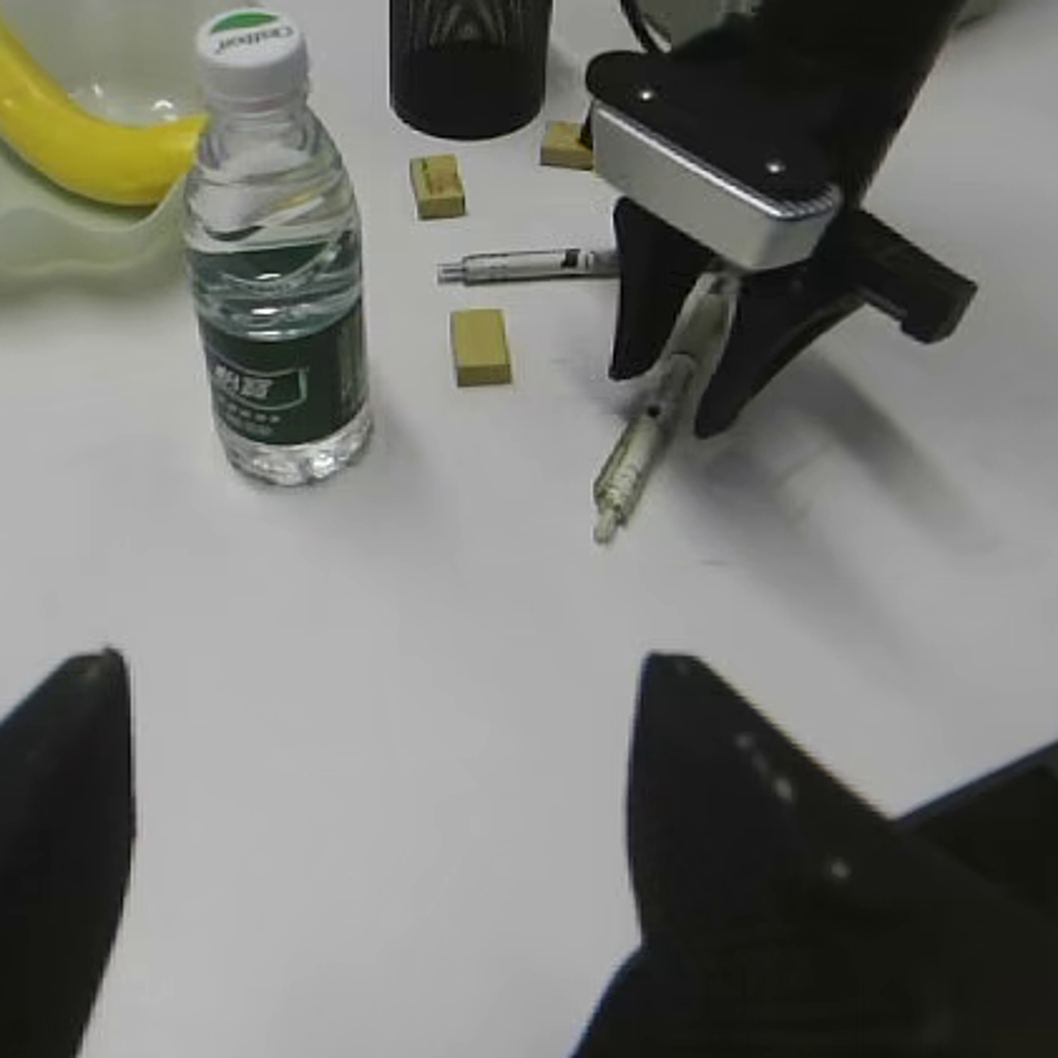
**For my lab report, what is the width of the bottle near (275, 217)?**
0.053 meters.

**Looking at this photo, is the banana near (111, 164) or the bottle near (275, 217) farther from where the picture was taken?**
The banana.

